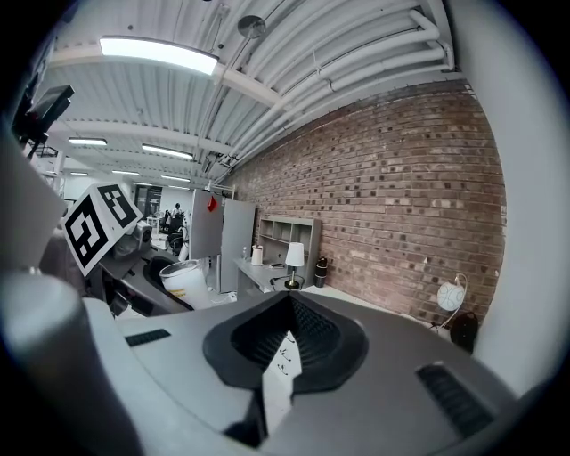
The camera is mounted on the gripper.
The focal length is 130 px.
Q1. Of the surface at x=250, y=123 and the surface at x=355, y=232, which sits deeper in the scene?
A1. The surface at x=250, y=123 sits farther back.

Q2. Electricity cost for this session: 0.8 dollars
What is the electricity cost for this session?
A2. The electricity cost for this session is 0.8 dollars.

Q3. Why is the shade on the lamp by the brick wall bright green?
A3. The lamp's shade is actually white, not green.

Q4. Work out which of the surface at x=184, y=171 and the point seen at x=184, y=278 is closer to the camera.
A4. The point seen at x=184, y=278 is closer to the camera.

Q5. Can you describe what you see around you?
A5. I'm in a large indoor space with a brick wall on the right and a white ceiling with pipes and bright strip lights. Along the wall there is a desk with a shelf unit and a white-shaded lamp, and a white bin or bucket stands further left. Black-and-white square markers are visible on the left, and part of my own gripper fills the bottom of the view.

